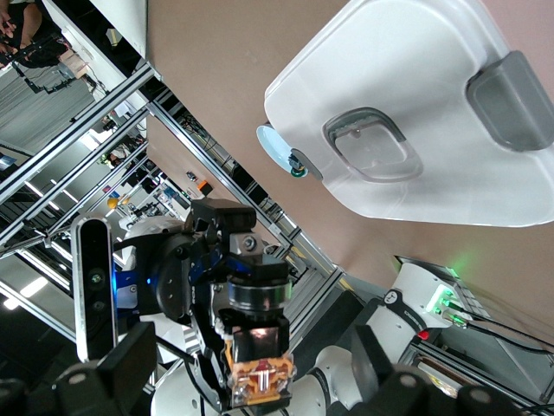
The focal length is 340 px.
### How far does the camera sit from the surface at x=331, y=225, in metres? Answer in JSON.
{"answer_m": 1.189}

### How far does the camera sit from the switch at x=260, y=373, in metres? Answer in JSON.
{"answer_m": 0.188}

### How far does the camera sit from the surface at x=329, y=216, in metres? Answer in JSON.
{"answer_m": 1.128}

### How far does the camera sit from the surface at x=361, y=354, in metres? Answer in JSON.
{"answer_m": 0.130}

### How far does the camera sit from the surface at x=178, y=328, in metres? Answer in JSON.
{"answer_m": 0.286}

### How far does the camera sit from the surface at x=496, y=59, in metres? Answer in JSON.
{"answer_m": 0.201}

